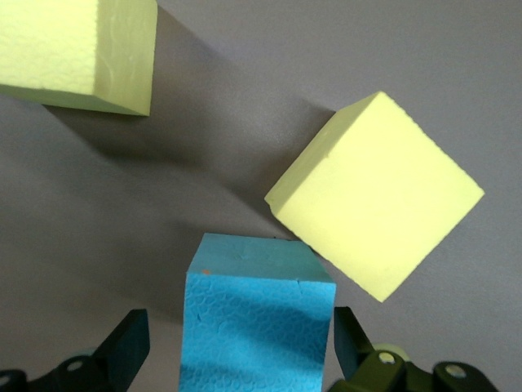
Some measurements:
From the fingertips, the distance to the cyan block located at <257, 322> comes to 4.7 centimetres.
